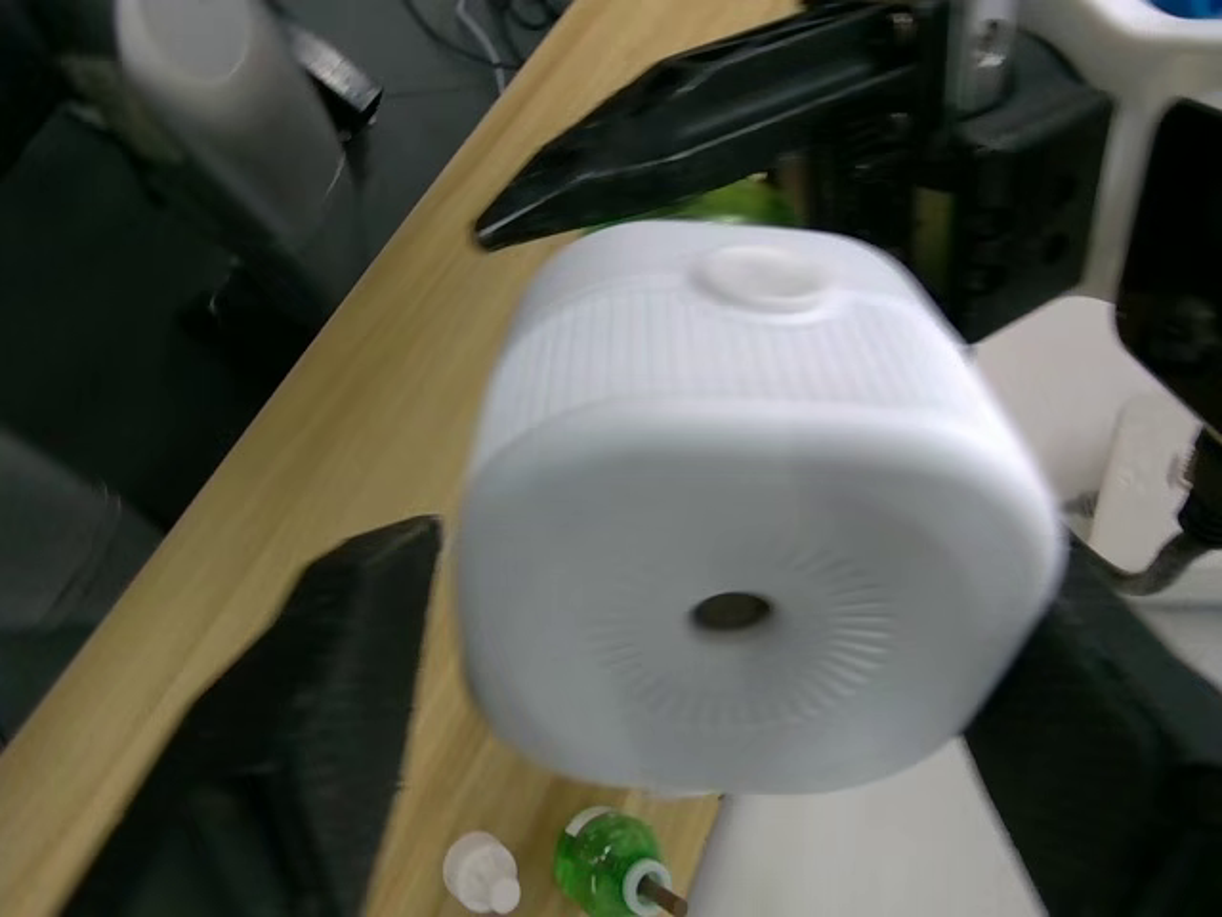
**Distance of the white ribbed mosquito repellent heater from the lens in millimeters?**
67mm

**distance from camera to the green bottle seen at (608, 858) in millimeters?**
293mm

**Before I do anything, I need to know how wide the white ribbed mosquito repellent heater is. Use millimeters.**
53mm

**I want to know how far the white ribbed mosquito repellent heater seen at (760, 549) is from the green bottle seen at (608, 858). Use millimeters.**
270mm

